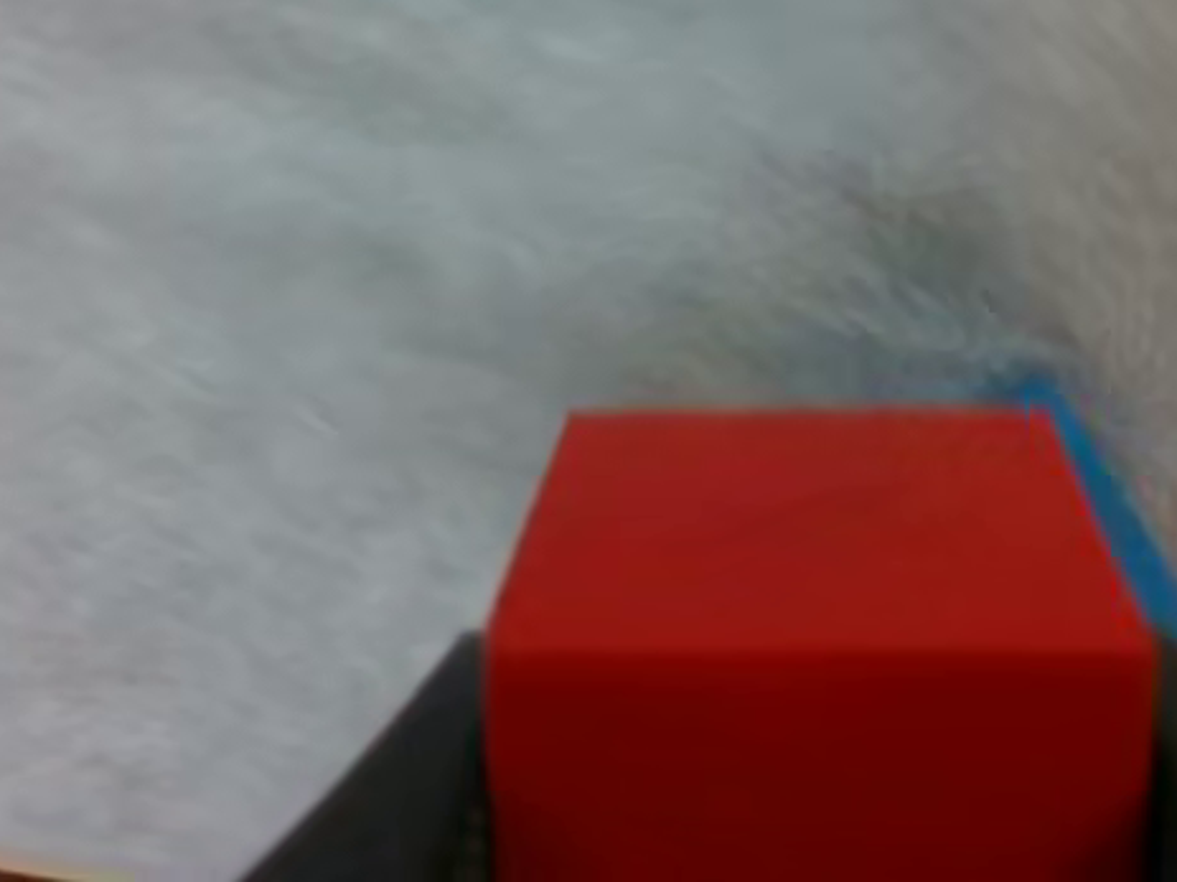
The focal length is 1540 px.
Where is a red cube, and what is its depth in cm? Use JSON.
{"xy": [837, 646], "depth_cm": 8.9}
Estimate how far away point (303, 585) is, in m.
0.238
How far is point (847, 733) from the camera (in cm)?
8.9
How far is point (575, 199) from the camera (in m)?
0.224
